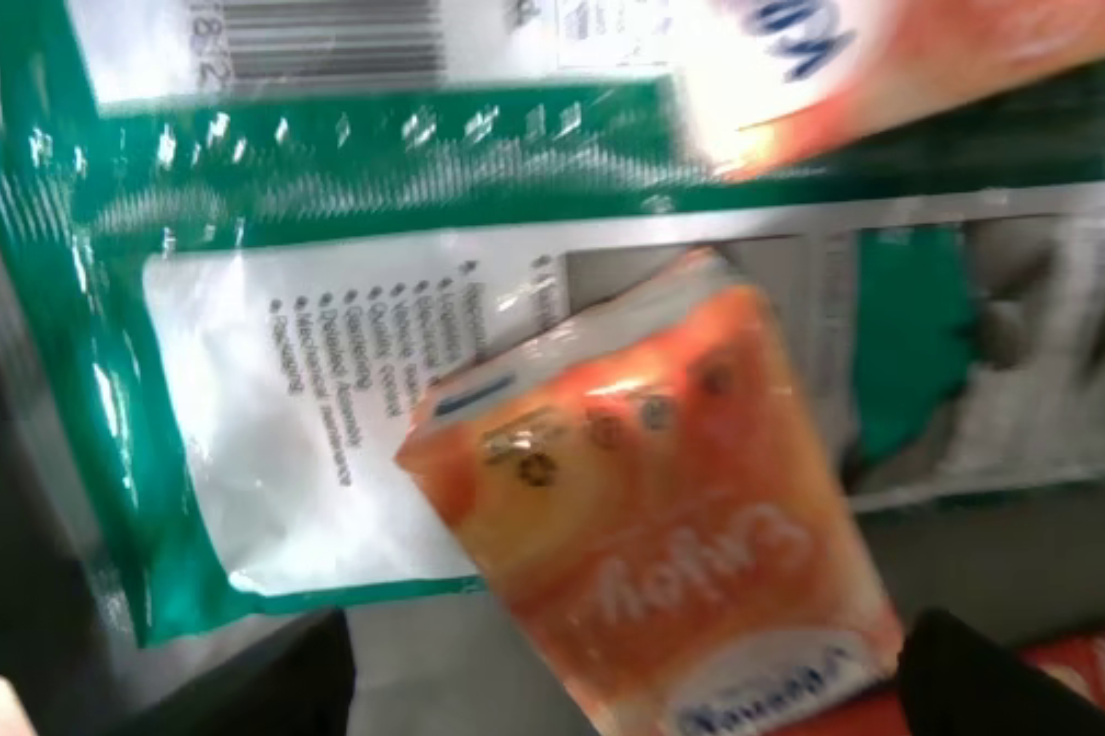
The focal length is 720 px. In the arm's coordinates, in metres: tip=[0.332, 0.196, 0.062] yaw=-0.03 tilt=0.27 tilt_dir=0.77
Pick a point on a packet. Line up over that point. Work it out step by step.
Packet: at (612, 458)
Where the gripper would land: (605, 619)
Gap right in the picture ≈ 0.000 m
Gap up in the picture ≈ 0.025 m
Picture right, in the arm's axes = (cos(yaw), sin(yaw)) = (cos(-0.03), sin(-0.03)) = (1.000, -0.030)
Picture up, in the arm's axes = (-sin(yaw), cos(yaw)) = (0.030, 1.000)
Move = gap right × picture right + gap up × picture up = 0.000 × (1.000, -0.030) + 0.025 × (0.030, 1.000) = (0.001, 0.025) m
Target = tip + move = (0.332, 0.196) + (0.001, 0.025) = (0.333, 0.221) m
Length of the move = √(0.001² + 0.025²) = 0.025 m
Lined up before the move (within 0.02 m)? 0.025 ≥ 0.02, so no
